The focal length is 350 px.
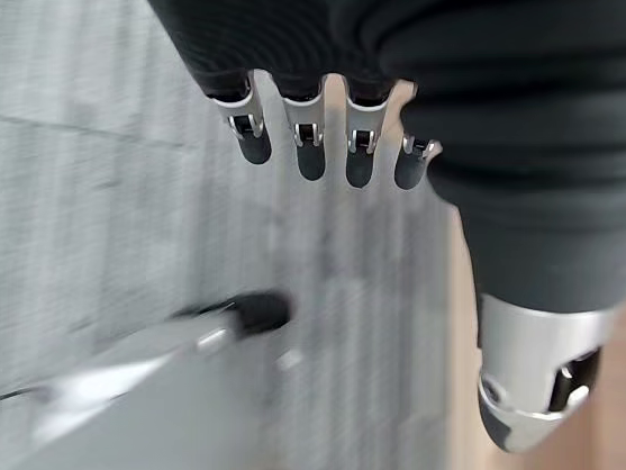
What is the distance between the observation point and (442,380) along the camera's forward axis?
2.186 ft

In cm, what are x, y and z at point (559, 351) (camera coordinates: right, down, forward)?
(4.7, 2.2, 6.4)

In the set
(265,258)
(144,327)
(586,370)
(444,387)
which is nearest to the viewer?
(586,370)

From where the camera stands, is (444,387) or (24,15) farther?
(444,387)

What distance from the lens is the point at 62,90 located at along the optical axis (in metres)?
0.55

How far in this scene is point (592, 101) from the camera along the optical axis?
44 mm

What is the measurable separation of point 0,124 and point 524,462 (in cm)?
99.6

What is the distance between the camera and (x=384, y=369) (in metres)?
0.63

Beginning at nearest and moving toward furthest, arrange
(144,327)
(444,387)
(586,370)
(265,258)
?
(586,370), (144,327), (265,258), (444,387)

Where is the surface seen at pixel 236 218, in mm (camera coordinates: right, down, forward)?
(-124, -26, 595)

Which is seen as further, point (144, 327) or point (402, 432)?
point (402, 432)

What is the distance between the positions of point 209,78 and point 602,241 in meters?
0.10

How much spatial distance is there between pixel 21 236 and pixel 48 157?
0.375 feet

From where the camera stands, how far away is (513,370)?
73 millimetres

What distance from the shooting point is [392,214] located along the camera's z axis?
688mm

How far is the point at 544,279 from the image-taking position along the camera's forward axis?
0.06m

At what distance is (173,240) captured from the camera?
0.56 metres

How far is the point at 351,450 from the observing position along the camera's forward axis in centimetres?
59.1

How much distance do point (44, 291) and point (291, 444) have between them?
1.396 feet

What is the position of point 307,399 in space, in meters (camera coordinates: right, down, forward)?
(-0.009, 0.278, 0.583)

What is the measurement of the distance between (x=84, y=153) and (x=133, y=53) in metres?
0.17

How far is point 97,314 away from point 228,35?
1.786ft

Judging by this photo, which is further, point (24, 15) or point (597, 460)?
point (597, 460)
